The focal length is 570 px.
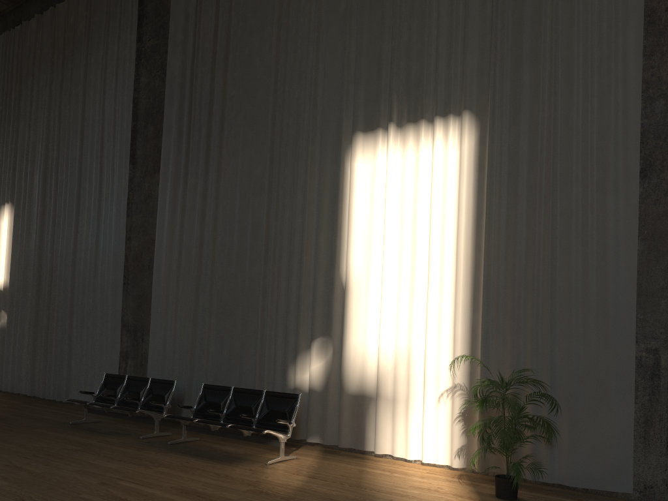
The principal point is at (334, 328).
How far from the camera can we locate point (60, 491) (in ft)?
17.5

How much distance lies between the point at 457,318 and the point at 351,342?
5.15 feet

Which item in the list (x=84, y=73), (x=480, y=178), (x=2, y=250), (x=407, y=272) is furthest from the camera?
(x=2, y=250)

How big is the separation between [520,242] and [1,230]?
12205mm

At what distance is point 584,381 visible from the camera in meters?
6.19

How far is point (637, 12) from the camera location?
240 inches

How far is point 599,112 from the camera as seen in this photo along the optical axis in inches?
245

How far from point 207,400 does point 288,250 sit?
8.24 feet

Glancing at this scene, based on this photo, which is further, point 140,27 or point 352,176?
point 140,27

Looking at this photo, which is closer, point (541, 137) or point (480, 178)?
point (541, 137)

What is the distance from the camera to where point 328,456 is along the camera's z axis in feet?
24.8

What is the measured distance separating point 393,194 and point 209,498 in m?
4.51

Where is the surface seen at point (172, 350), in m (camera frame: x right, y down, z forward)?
(-2.77, 0.39, 9.85)

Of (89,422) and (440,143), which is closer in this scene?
(440,143)

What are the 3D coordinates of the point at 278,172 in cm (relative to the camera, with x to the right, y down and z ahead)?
(-84, -237, 875)

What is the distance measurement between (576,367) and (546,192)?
6.54ft

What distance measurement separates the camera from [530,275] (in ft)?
21.4

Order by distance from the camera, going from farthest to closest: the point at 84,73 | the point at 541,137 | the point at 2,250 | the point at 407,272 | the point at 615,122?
the point at 2,250 > the point at 84,73 > the point at 407,272 > the point at 541,137 > the point at 615,122

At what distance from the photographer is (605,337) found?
6071 mm

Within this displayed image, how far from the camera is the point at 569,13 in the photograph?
646 centimetres

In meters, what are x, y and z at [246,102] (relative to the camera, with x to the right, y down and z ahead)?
(-1.39, -3.61, 9.18)

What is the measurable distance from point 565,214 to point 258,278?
4571 millimetres

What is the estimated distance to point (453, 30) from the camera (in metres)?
7.22
